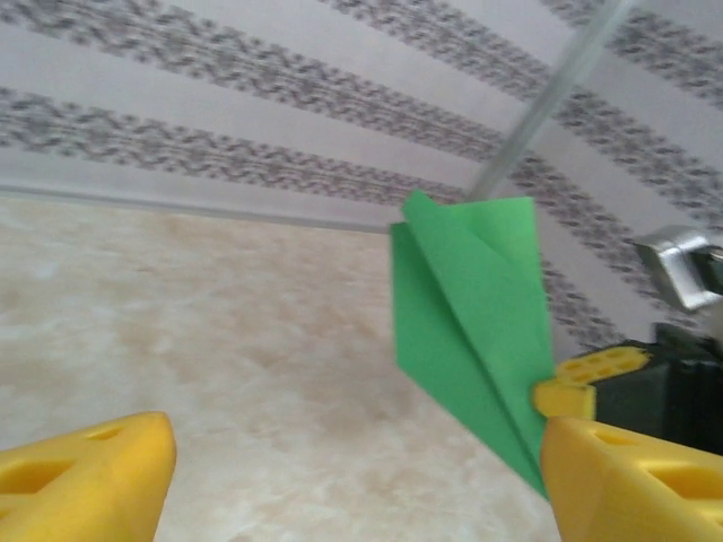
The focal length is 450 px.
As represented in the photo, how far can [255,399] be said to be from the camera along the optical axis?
1.446 ft

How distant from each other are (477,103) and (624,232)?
32.9 cm

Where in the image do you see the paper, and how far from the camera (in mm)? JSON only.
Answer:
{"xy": [469, 294], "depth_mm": 265}

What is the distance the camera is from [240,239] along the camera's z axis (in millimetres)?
622

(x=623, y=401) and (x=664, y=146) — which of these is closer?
(x=623, y=401)

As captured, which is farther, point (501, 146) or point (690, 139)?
point (501, 146)

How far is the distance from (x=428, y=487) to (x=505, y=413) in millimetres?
233

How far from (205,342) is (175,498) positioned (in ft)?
0.526

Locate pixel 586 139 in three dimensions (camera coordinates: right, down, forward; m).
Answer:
(0.411, -0.239, 0.779)

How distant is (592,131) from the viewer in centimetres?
77.2

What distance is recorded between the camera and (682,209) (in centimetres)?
66.6

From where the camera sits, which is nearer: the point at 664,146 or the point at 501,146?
the point at 664,146

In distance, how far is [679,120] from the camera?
2.200 ft

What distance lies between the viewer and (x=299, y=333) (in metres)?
0.538

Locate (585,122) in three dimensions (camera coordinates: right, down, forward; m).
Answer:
(0.411, -0.270, 0.781)

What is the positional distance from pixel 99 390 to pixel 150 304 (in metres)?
0.114

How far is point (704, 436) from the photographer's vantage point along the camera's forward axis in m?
0.219

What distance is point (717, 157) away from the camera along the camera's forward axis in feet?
2.079
